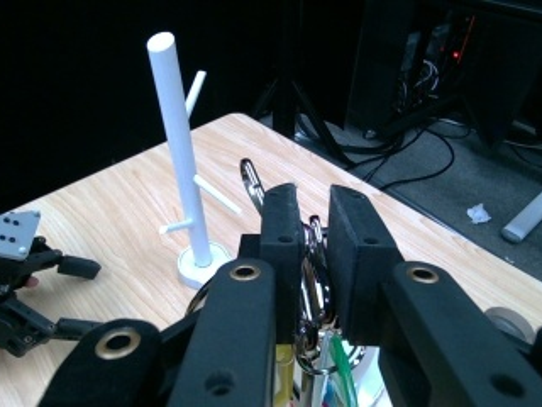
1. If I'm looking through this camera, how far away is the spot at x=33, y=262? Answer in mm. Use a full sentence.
The depth of the spot at x=33, y=262 is 374 millimetres.
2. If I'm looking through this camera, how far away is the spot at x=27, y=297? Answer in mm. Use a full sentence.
The depth of the spot at x=27, y=297 is 413 millimetres.
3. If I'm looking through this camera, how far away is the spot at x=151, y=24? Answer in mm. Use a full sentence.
The depth of the spot at x=151, y=24 is 1029 millimetres.
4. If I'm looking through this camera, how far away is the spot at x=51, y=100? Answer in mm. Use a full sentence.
The depth of the spot at x=51, y=100 is 899 millimetres.
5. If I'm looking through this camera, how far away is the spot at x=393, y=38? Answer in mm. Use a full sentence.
The depth of the spot at x=393, y=38 is 1440 millimetres.
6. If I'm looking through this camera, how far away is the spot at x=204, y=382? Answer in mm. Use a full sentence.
The depth of the spot at x=204, y=382 is 49 millimetres.
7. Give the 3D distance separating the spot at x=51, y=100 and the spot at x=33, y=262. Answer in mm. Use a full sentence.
The distance from the spot at x=51, y=100 to the spot at x=33, y=262 is 674 millimetres.
